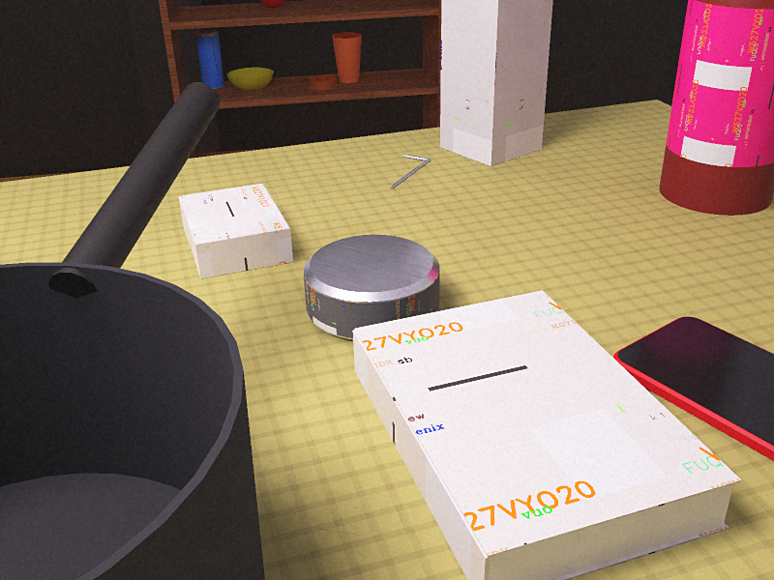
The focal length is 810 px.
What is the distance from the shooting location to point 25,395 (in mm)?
363

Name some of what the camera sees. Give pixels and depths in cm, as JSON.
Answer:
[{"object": "book", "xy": [536, 442], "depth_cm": 36.2}, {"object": "can", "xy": [370, 282], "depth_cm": 47.9}]

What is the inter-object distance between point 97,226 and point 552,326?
0.791 feet

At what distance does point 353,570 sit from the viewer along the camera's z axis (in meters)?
0.337

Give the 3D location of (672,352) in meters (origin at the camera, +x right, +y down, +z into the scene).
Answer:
(0.161, 0.035, 0.456)

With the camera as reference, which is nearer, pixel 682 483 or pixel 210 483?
pixel 210 483

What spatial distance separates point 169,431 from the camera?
359mm

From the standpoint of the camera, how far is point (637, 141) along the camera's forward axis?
0.782 metres

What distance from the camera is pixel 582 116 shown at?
0.852 m

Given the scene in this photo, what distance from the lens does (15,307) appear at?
342mm

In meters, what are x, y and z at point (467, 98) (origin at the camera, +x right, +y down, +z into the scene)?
(0.073, -0.173, 0.726)

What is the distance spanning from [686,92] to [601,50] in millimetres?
2748

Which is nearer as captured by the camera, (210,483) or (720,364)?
(210,483)

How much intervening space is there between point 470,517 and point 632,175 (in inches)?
18.34

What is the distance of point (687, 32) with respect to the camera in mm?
604

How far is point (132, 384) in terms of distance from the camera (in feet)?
1.167

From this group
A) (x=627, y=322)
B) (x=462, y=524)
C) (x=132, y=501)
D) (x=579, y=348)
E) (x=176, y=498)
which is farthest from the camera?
(x=627, y=322)

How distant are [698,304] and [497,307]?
14.6cm
